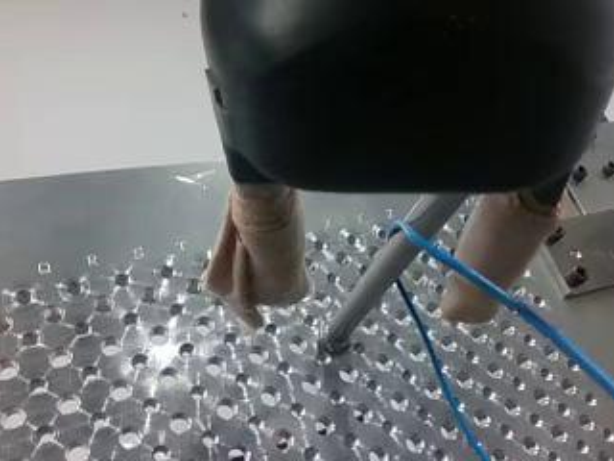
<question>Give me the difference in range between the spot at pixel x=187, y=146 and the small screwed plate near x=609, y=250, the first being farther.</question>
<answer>The distance from the camera to the spot at pixel x=187, y=146 minus the distance to the small screwed plate near x=609, y=250 comes out to 801 mm.</answer>
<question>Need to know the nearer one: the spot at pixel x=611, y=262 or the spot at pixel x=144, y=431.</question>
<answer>Out of the spot at pixel x=611, y=262 and the spot at pixel x=144, y=431, closest to the camera is the spot at pixel x=144, y=431.</answer>
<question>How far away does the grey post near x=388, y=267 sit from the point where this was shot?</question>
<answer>Seen from the camera, the grey post near x=388, y=267 lies at a depth of 220 mm.</answer>
